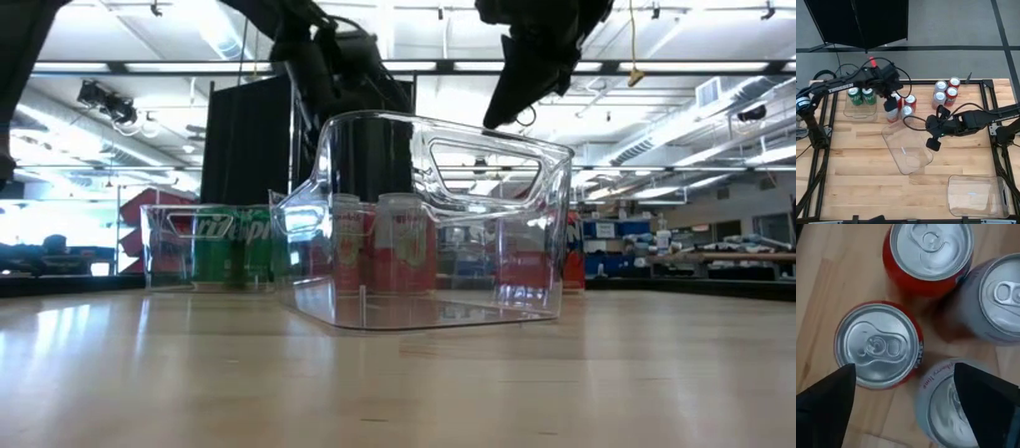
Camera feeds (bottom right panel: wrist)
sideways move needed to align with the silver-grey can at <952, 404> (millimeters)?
My estimate is 32 mm to the right.

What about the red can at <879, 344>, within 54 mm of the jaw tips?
Yes.

